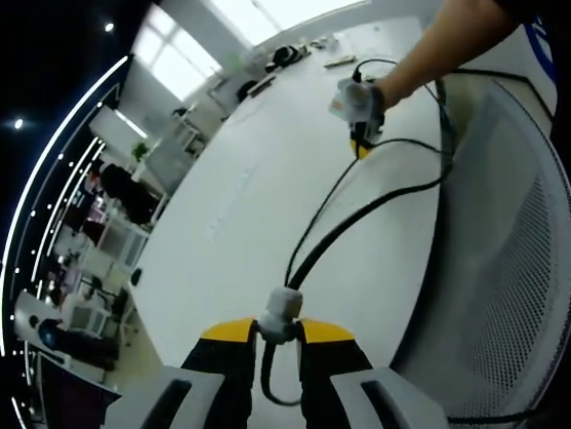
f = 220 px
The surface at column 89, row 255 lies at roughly 322.1 cm from the camera.
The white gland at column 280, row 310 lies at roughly 11.3 cm from the camera.
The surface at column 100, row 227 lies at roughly 171.6 cm from the camera.
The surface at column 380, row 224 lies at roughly 37.5 cm from the camera.
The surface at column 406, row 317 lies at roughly 26.5 cm from the camera.
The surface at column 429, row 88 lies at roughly 46.5 cm from the camera.
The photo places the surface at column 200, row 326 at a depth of 47.4 cm.
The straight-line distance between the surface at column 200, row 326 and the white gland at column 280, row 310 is 48.2 cm.
